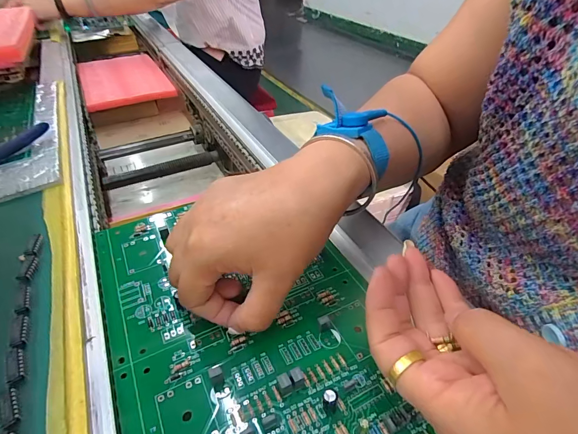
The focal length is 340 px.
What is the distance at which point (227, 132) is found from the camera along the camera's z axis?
43.4 cm

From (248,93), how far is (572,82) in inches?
41.56

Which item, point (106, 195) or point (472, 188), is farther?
point (106, 195)

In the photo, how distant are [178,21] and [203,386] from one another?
3.339 feet

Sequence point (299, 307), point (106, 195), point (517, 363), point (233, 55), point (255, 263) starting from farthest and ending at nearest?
point (233, 55) > point (106, 195) > point (299, 307) > point (255, 263) > point (517, 363)

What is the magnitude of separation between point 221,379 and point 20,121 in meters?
0.407

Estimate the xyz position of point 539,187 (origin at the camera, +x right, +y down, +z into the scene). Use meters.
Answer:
(0.147, -0.017, 0.201)

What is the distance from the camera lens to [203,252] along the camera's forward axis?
7.00 inches

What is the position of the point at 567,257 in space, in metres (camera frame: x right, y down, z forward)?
(0.160, 0.023, 0.197)

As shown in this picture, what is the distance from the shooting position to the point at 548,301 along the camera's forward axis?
8.22 inches

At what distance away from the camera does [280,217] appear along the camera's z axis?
7.00 inches

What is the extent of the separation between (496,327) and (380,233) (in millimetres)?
136

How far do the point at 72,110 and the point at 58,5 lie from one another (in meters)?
0.486

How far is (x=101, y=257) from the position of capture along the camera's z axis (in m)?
0.268

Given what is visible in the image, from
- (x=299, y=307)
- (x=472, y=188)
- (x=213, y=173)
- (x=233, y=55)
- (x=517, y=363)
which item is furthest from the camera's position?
(x=233, y=55)

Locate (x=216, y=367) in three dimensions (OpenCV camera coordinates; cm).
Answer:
(-4.2, 8.7, 19.9)

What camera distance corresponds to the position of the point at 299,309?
0.229 m

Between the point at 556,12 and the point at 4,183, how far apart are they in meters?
0.431

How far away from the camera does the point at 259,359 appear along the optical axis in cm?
20.2

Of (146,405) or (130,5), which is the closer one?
(146,405)

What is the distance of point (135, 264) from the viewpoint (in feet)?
0.851

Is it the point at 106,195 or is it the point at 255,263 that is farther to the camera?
the point at 106,195

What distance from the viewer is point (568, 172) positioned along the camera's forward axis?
0.185 metres
